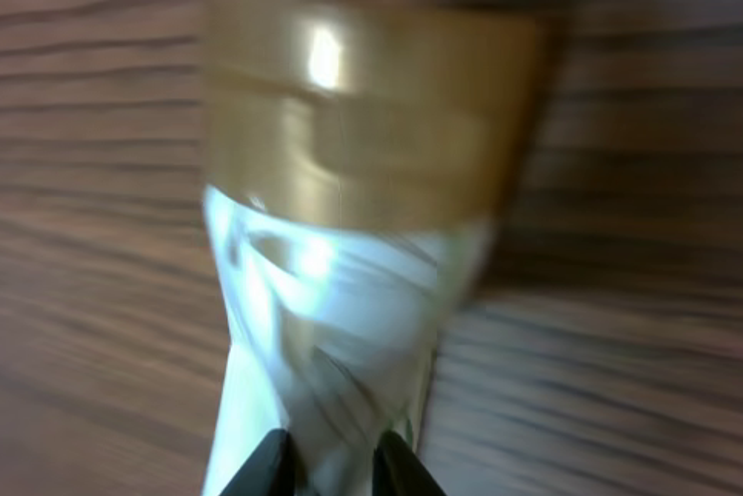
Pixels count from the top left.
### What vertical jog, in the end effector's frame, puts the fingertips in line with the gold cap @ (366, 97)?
62 mm up

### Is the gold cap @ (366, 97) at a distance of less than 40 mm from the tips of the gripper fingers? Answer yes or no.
no

